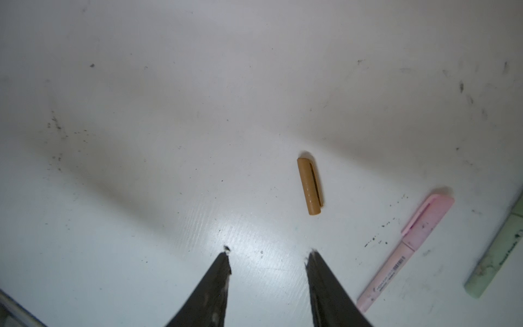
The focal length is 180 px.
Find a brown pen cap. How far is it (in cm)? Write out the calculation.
Location: (306, 167)
Opposite edges: (304, 158), (317, 213)
Apparent size = sqrt((317 - 304)^2 + (213 - 158)^2) = 57 px
True size: about 5.6 cm
Distance from the camera = focal length * true size / apparent size = 180 * 5.6 / 57 = 17.7 cm
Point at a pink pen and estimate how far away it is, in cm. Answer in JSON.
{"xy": [429, 215], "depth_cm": 17.4}
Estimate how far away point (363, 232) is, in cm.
19.3
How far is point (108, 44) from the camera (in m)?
0.25
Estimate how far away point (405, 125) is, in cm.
18.4
